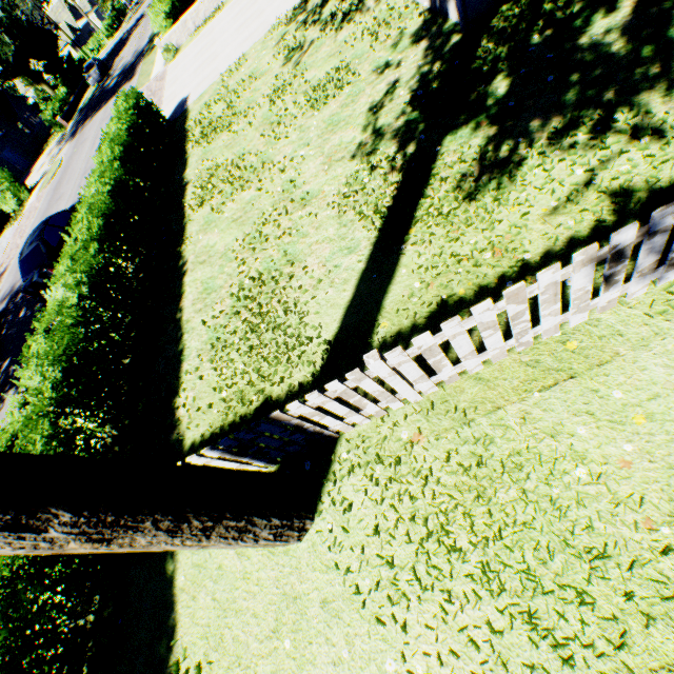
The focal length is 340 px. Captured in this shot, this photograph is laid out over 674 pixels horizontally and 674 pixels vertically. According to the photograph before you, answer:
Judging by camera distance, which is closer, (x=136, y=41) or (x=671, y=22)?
(x=671, y=22)

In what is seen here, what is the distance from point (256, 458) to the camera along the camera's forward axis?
166 inches

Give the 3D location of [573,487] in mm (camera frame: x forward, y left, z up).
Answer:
(3008, -2110, -1339)

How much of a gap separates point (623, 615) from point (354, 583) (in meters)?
2.27

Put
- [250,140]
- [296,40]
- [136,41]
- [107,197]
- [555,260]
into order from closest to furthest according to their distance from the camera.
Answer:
[555,260]
[107,197]
[250,140]
[296,40]
[136,41]

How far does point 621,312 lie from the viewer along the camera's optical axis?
3.38m

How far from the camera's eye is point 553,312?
124 inches

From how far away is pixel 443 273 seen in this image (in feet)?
15.1

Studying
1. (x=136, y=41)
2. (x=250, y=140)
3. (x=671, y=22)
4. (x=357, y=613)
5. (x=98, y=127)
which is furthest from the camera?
(x=136, y=41)

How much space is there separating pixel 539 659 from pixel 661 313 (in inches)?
126

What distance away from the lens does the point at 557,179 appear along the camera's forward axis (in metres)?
4.29

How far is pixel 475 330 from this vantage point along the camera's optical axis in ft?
13.3

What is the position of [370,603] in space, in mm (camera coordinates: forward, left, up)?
(3420, -337, -2709)

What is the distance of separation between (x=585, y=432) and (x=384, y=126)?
6396 mm

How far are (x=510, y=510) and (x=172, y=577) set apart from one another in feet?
15.2

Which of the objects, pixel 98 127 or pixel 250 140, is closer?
pixel 250 140

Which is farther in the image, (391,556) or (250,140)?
(250,140)

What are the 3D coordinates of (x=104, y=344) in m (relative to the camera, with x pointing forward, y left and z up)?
(6.91, 4.76, -0.16)

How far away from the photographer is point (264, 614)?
3.91 meters

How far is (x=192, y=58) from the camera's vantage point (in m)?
18.5

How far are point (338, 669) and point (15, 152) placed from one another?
56431mm

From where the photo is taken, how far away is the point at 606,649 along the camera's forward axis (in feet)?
8.29

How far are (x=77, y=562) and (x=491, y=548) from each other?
5781 millimetres
